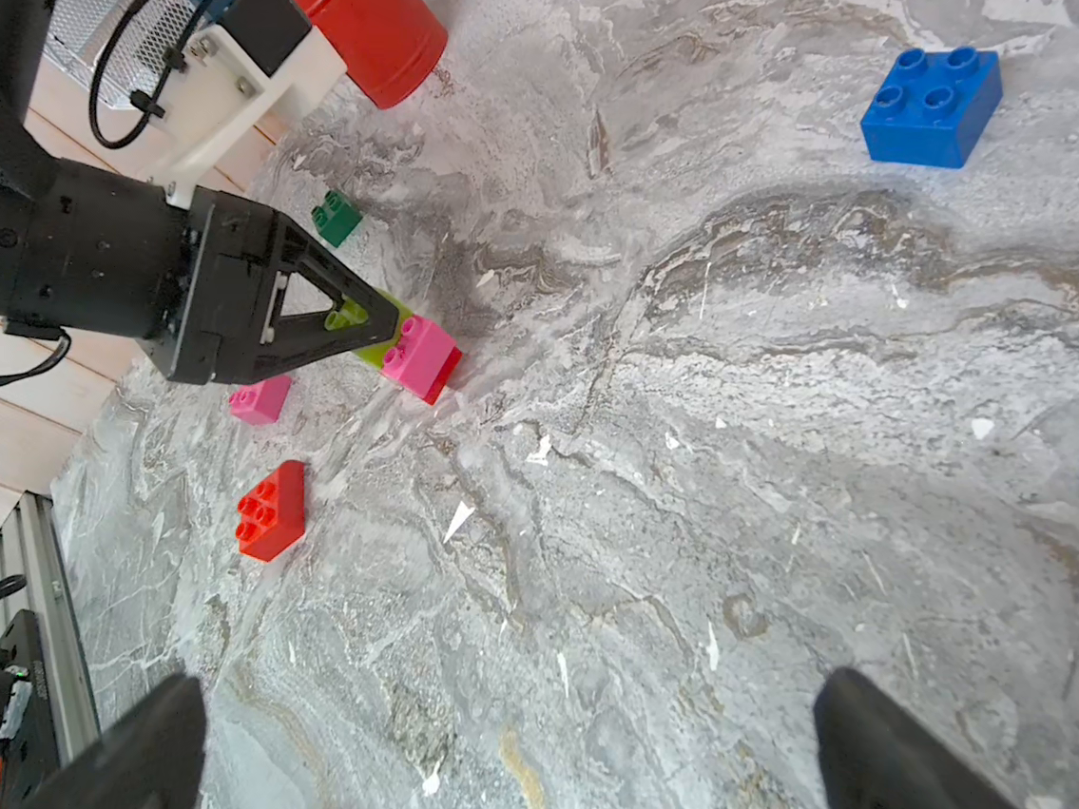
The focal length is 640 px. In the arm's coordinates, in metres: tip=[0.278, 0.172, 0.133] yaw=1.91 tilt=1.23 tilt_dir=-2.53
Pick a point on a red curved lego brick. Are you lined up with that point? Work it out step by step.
Red curved lego brick: at (269, 530)
Going straight down, the gripper lands at: (790, 796)
Error right in the picture ≈ -0.248 m
Error up in the picture ≈ 0.126 m
Picture right, in the arm's axes = (cos(yaw), sin(yaw)) = (cos(1.91), sin(1.91)) = (-0.333, 0.943)
Picture up, in the arm's axes = (-sin(yaw), cos(yaw)) = (-0.943, -0.333)
Move = error right × picture right + error up × picture up = -0.248 × (-0.333, 0.943) + 0.126 × (-0.943, -0.333) = (-0.036, -0.276) m
Goal = tip + move = (0.278, 0.172) + (-0.036, -0.276) = (0.242, -0.104) m
Length of the move = √((-0.036)² + (-0.276)²) = 0.278 m
Lined up (within 0.02 m)? 0.278 ≥ 0.02, so no
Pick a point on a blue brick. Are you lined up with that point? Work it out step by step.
Blue brick: at (934, 103)
Going straight down, the gripper lands at: (790, 796)
Error right in the picture ≈ 0.105 m
Error up in the picture ≈ 0.183 m
Picture right, in the arm's axes = (cos(yaw), sin(yaw)) = (cos(1.91), sin(1.91)) = (-0.333, 0.943)
Picture up, in the arm's axes = (-sin(yaw), cos(yaw)) = (-0.943, -0.333)
Move = error right × picture right + error up × picture up = 0.105 × (-0.333, 0.943) + 0.183 × (-0.943, -0.333) = (-0.208, 0.038) m
Goal = tip + move = (0.278, 0.172) + (-0.208, 0.038) = (0.070, 0.210) m
Length of the move = √((-0.208)² + 0.038²) = 0.211 m
Lined up (within 0.02 m)? 0.211 ≥ 0.02, so no
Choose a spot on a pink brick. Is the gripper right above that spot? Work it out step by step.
Pink brick: at (257, 408)
Going straight down, the gripper lands at: (790, 796)
Error right in the picture ≈ -0.297 m
Error up in the picture ≈ 0.219 m
Picture right, in the arm's axes = (cos(yaw), sin(yaw)) = (cos(1.91), sin(1.91)) = (-0.333, 0.943)
Picture up, in the arm's axes = (-sin(yaw), cos(yaw)) = (-0.943, -0.333)
Move = error right × picture right + error up × picture up = -0.297 × (-0.333, 0.943) + 0.219 × (-0.943, -0.333) = (-0.108, -0.353) m
Goal = tip + move = (0.278, 0.172) + (-0.108, -0.353) = (0.170, -0.181) m
Length of the move = √((-0.108)² + (-0.353)²) = 0.369 m
Lined up (within 0.02 m)? 0.369 ≥ 0.02, so no
